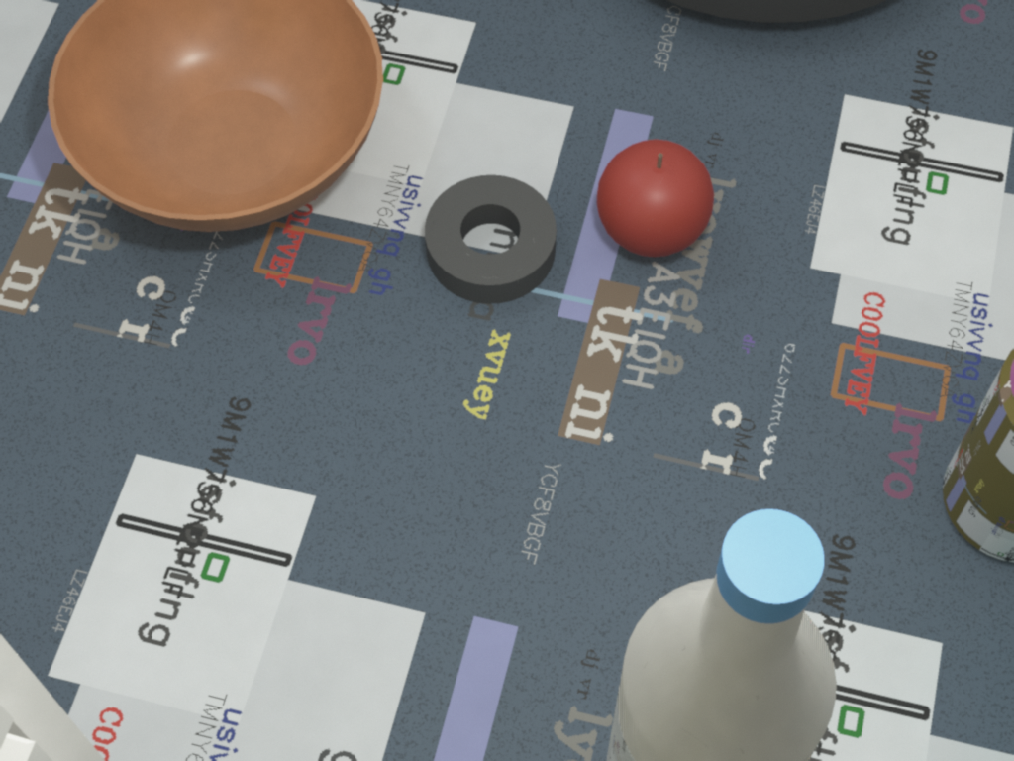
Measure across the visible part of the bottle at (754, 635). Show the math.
Actual size ≈ 6.6 cm
Edge pixels: (632, 635), (821, 635)
Size in pixels = 821 − 632 = 189 px
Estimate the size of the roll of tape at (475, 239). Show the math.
Actual size ≈ 6.9 cm
Edge pixels: (425, 239), (556, 239)
Size in pixels = 556 − 425 = 131 px
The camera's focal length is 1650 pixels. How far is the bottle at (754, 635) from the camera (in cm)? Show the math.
Depth = focal length × actual size / size in pixels = 1650 × 6.6 / 189 = 57.6 cm
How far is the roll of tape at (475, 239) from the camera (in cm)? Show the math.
Depth = focal length × actual size / size in pixels = 1650 × 6.9 / 131 = 86.9 cm
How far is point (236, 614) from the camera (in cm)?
79.7
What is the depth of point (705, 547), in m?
0.811
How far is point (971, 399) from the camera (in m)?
0.849
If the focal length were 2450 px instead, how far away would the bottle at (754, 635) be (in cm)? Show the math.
Depth = focal length × actual size / size in pixels = 2450 × 6.6 / 189 = 85.6 cm
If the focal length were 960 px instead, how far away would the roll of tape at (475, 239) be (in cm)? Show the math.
Depth = focal length × actual size / size in pixels = 960 × 6.9 / 131 = 50.6 cm
